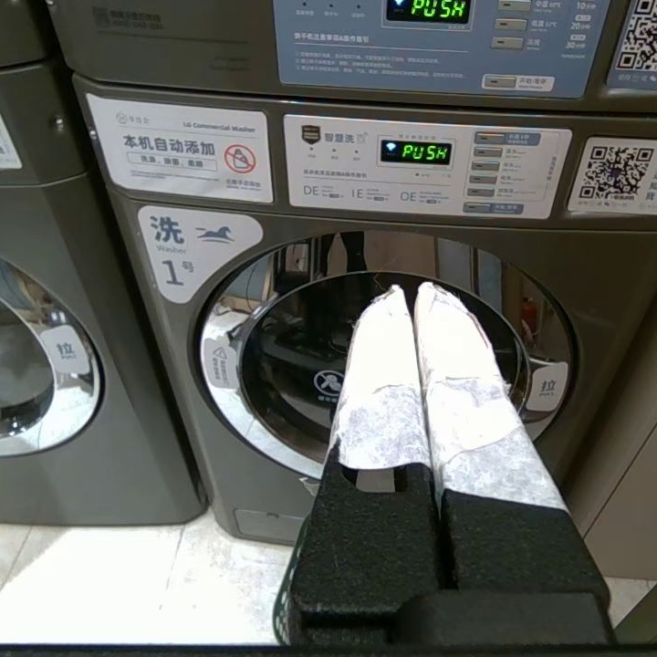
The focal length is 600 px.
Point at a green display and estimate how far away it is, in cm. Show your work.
Location: (399, 151)
Edges: (380, 150), (451, 154)
Span in the image = sqrt((451 - 380)^2 + (154 - 150)^2) = 71 px
Physical span ≈ 7.1 cm
Depth = focal length * physical span / span in the image = 600 * 7.1 / 71 = 60.0 cm
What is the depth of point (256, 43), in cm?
52.8
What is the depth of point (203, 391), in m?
0.912
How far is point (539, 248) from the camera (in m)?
0.677
